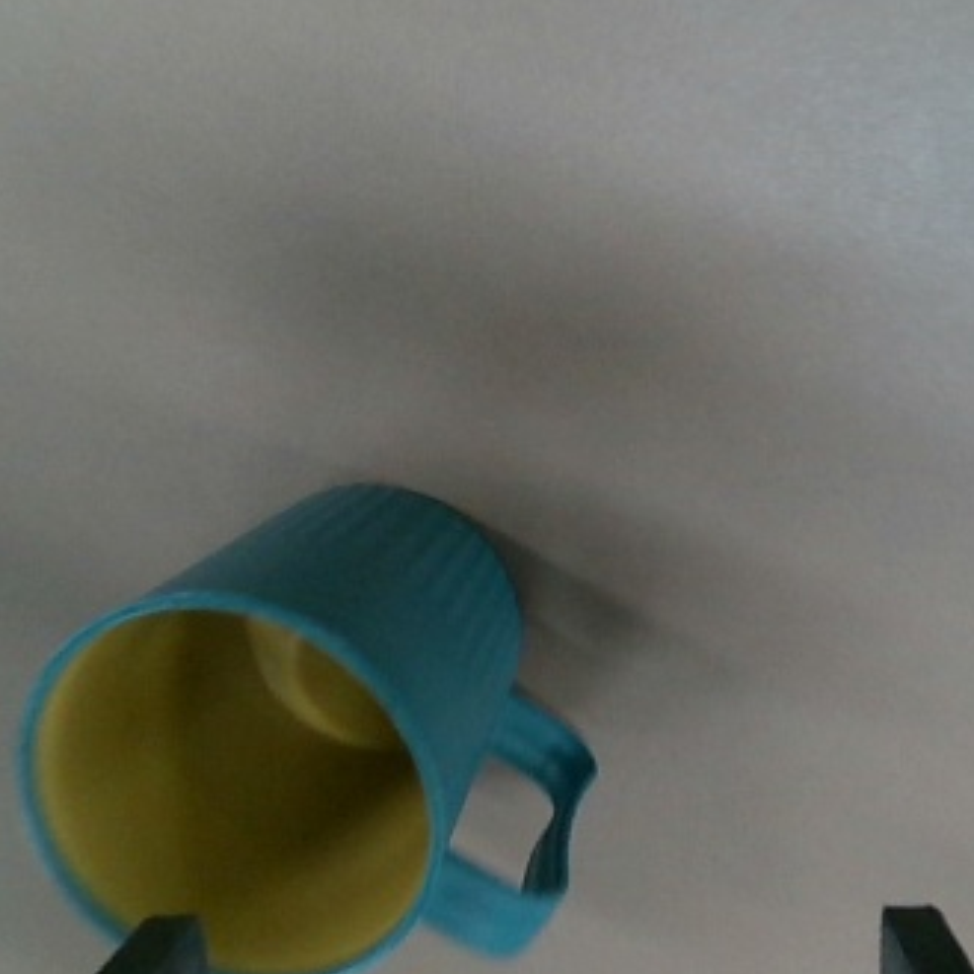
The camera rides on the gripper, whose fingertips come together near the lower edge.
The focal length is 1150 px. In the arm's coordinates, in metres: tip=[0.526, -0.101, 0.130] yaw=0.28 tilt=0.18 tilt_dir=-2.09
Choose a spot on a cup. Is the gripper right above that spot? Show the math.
Cup: at (253, 747)
Where the gripper would land: (640, 623)
Error right in the image ≈ -0.095 m
Error up in the image ≈ -0.028 m
Image right, in the arm's axes = (cos(yaw), sin(yaw)) = (cos(0.28), sin(0.28)) = (0.961, 0.276)
Image up, in the arm's axes = (-sin(yaw), cos(yaw)) = (-0.276, 0.961)
Move = error right × image right + error up × image up = -0.095 × (0.961, 0.276) + (-0.028) × (-0.276, 0.961) = (-0.084, -0.053) m
Goal = tip + move = (0.526, -0.101) + (-0.084, -0.053) = (0.442, -0.154) m
Length of the move = √((-0.084)² + (-0.053)²) = 0.099 m
Lined up (within 0.02 m)? 0.099 ≥ 0.02, so no
